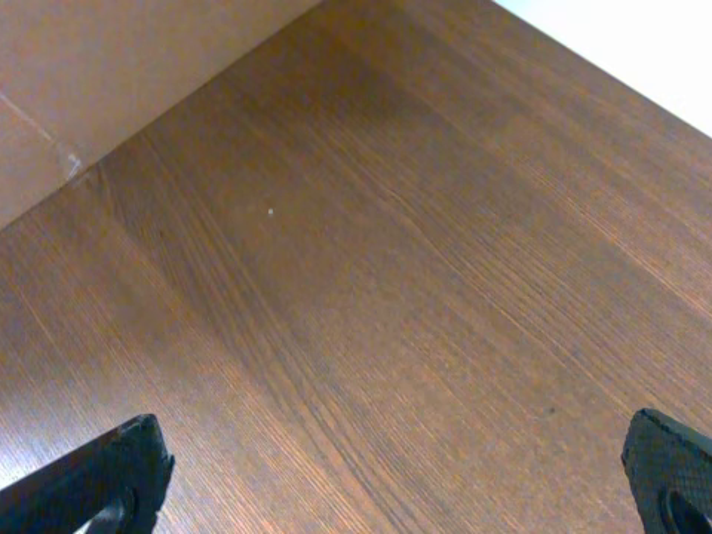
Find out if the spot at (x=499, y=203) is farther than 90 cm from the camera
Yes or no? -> No.
